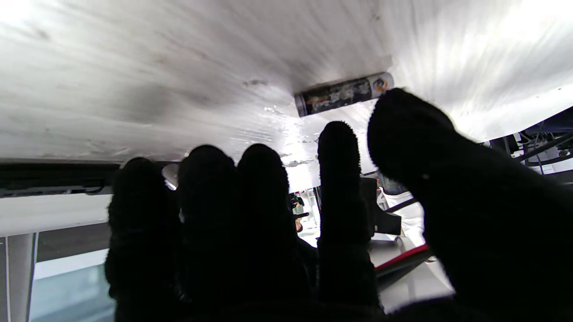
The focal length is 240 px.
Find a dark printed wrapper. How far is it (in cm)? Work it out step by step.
Position in the image: (344, 93)
Opposite edges: (295, 105), (393, 80)
Size in the image = √((393 − 295)² + (105 − 80)²) = 101 px
Physical size ≈ 4.3 cm
Distance from the camera = focal length × physical size / size in the image = 240 × 4.3 / 101 = 10.2 cm
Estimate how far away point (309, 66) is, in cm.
8.8
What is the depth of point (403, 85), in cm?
12.4
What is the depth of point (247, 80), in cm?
8.8
